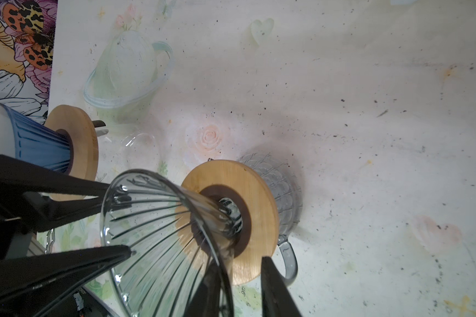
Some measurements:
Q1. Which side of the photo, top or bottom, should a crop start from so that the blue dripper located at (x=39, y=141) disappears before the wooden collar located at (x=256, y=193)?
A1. Top

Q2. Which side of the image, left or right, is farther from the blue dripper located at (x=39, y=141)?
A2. Right

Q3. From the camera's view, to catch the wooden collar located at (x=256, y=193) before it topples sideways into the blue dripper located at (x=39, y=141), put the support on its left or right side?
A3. Left

